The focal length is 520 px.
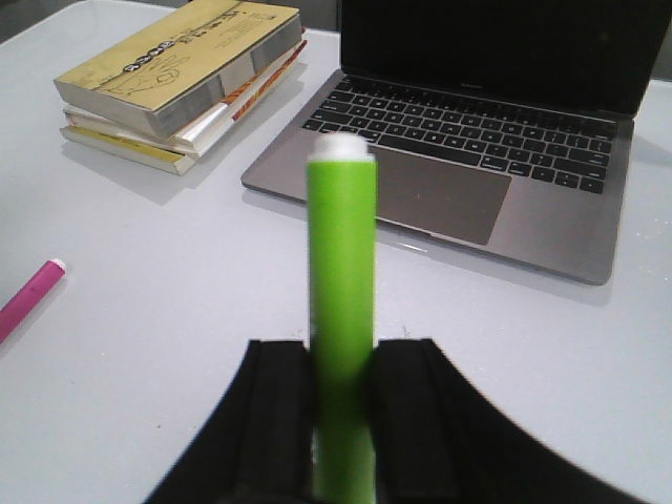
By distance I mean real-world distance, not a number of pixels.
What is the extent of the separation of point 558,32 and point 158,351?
1.400 ft

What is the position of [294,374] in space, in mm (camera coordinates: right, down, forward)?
(-7, 26, 100)

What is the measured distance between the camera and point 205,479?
0.074 meters

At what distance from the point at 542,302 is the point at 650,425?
0.095m

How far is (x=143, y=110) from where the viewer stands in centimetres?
44.0

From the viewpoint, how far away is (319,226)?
0.105 meters

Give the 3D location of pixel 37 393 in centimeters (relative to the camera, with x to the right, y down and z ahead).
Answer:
(-19.1, 9.9, 33.7)

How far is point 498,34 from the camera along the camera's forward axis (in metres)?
0.487

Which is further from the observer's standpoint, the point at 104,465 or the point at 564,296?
the point at 564,296

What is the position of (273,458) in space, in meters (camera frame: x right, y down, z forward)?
(-0.009, 0.033, 0.079)

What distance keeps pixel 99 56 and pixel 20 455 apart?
0.381 metres

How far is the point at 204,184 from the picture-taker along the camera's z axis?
0.473m

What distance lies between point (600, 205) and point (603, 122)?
0.379 ft

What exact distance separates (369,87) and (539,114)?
0.171 metres

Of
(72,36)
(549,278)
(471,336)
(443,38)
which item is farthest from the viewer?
(72,36)

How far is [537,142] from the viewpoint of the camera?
463 millimetres

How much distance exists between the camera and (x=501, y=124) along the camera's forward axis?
1.593 ft

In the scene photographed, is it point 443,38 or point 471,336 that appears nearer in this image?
point 471,336

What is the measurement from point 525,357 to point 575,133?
239 millimetres

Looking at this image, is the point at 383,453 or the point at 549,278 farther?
the point at 549,278

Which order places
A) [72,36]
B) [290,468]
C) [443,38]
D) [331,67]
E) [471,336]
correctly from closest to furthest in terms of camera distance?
[290,468] → [471,336] → [443,38] → [331,67] → [72,36]

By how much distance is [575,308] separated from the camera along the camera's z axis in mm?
354

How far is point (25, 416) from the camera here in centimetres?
32.7
